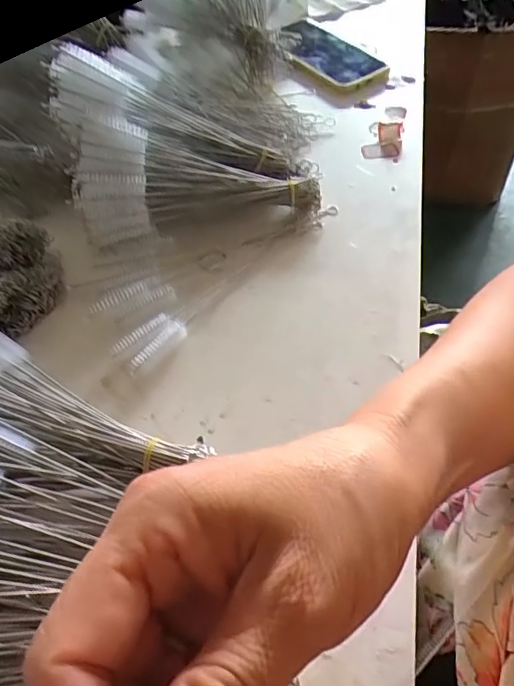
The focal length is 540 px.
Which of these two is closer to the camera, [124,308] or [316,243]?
[124,308]

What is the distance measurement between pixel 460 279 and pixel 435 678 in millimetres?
1542

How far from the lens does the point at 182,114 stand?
47.7 centimetres

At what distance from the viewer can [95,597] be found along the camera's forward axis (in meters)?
0.118

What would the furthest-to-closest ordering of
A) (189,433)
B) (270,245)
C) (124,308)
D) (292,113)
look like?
1. (292,113)
2. (270,245)
3. (124,308)
4. (189,433)

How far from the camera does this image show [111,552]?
12.5 centimetres

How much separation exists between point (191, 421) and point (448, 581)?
18.4 cm

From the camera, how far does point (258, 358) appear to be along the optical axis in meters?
0.399

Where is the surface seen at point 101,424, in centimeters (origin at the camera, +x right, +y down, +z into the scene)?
(-9.5, 5.0, 32.9)

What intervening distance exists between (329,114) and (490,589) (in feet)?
1.549

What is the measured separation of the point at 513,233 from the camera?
152.3 cm

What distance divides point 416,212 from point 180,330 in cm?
23.6

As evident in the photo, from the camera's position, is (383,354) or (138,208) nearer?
(383,354)

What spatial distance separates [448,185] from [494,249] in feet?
0.917

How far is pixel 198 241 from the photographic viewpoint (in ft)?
1.471

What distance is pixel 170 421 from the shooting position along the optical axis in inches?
14.38

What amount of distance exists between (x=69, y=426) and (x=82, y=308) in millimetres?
124

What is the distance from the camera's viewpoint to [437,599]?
1.008ft

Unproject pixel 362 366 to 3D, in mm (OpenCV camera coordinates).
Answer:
(76, 17, 390)

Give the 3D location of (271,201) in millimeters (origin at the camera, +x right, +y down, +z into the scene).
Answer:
(13, -123, 467)

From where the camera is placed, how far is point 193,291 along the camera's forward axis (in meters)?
0.427

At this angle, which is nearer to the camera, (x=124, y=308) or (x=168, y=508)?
(x=168, y=508)

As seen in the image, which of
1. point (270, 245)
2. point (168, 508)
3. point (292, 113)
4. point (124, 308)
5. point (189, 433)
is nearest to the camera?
point (168, 508)
